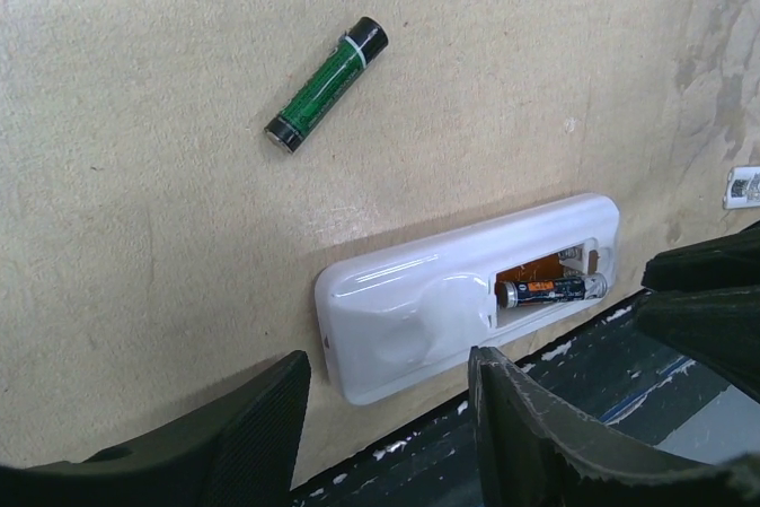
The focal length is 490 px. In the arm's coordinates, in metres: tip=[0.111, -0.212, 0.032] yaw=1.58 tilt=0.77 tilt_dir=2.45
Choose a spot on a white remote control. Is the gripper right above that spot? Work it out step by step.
White remote control: at (421, 305)
Going straight down, the gripper lands at: (387, 349)
Offset right in the image ≈ 0.011 m
Offset up in the image ≈ 0.013 m
Image right, in the arm's axes = (cos(yaw), sin(yaw)) = (cos(1.58), sin(1.58)) = (-0.009, 1.000)
Image up, in the arm's axes = (-sin(yaw), cos(yaw)) = (-1.000, -0.009)
Move = offset right × image right + offset up × image up = 0.011 × (-0.009, 1.000) + 0.013 × (-1.000, -0.009) = (-0.013, 0.011) m
New position = tip + move = (0.111, -0.212) + (-0.013, 0.011) = (0.098, -0.201) m
Length of the move = √((-0.013)² + 0.011²) = 0.017 m
Lined up (within 0.02 m)? 0.017 < 0.02, so yes
